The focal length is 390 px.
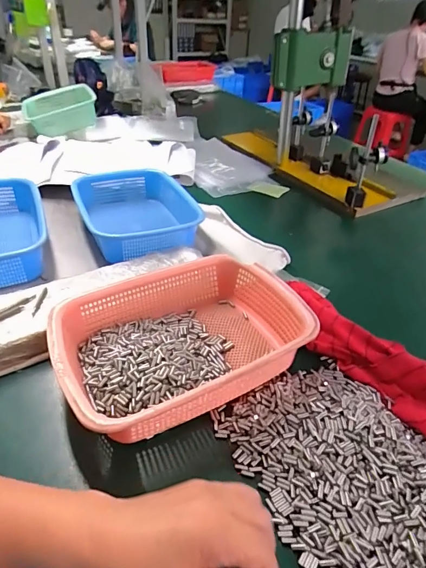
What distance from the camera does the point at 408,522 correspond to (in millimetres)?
351

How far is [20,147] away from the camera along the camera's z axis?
43.35 inches

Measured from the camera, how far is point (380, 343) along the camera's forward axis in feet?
1.62

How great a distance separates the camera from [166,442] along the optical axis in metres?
0.43

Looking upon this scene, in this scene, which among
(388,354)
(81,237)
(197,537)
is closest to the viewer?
(197,537)

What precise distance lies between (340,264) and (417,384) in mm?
386

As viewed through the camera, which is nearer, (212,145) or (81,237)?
(81,237)

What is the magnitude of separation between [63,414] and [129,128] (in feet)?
3.57

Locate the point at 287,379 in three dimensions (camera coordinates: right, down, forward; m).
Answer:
(0.092, 0.118, 0.486)

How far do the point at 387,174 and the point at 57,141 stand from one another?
0.88m

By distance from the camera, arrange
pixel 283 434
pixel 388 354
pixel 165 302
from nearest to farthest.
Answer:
pixel 283 434, pixel 388 354, pixel 165 302

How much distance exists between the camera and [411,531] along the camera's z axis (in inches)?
13.57

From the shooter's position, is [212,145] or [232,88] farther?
[232,88]

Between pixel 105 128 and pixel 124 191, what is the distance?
21.50 inches

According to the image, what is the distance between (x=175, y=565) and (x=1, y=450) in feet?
0.85

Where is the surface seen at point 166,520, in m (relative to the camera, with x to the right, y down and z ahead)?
(-0.031, 0.155, 0.257)

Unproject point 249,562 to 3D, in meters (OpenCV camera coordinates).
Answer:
(0.023, 0.179, 0.252)

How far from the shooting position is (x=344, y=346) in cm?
51.7

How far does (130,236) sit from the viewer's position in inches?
25.14

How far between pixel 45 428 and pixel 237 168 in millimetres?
840

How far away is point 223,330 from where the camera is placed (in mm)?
558

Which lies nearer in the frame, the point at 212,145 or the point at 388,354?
the point at 388,354

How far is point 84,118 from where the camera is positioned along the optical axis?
1168mm
